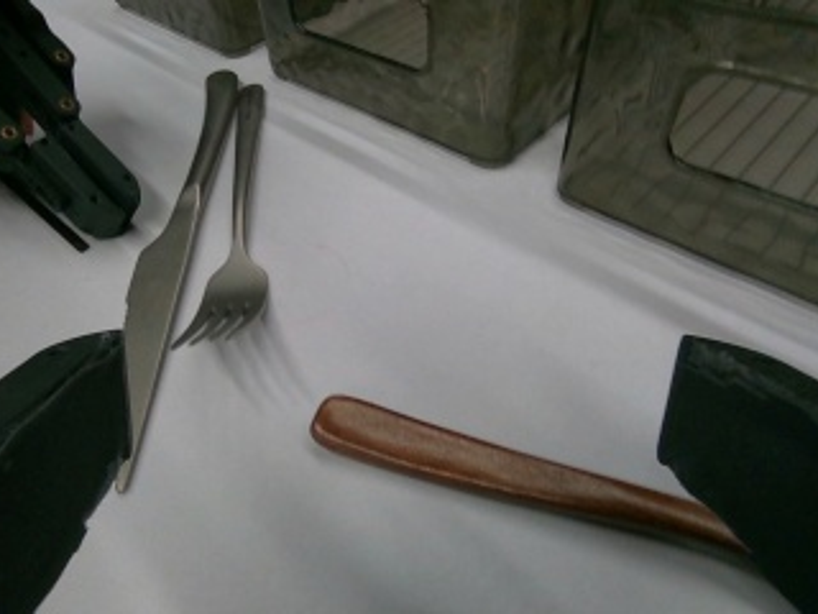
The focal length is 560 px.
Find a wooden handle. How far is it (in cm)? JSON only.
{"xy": [512, 472], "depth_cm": 13.8}
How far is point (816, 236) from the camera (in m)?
0.152
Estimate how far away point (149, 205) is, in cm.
23.9
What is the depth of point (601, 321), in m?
0.170
